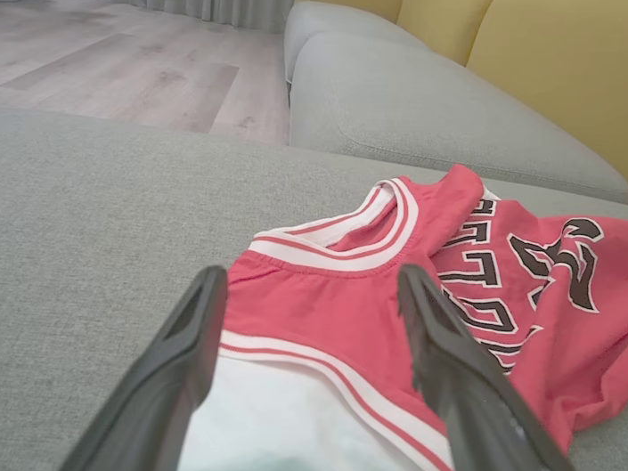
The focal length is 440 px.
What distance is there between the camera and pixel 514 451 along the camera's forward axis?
0.061 meters

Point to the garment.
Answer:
[541,305]

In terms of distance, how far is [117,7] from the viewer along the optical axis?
318.1cm

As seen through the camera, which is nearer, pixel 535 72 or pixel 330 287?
pixel 330 287

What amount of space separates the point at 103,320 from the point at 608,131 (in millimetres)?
1002

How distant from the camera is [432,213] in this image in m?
0.302

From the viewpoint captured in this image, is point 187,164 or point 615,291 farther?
point 187,164

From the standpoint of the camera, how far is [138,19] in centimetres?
294.3

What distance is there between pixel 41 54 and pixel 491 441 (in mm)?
2294

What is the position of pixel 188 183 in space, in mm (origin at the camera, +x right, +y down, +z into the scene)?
(-98, -40, 342)

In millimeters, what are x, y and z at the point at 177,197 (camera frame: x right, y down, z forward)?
(-101, -28, 322)

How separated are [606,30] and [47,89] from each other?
167.2cm

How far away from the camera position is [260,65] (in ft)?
7.989

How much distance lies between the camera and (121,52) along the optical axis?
2.112m

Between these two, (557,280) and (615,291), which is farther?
(615,291)

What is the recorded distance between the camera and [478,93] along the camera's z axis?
3.250 ft

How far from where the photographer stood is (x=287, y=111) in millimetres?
1843

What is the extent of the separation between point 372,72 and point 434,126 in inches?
11.42
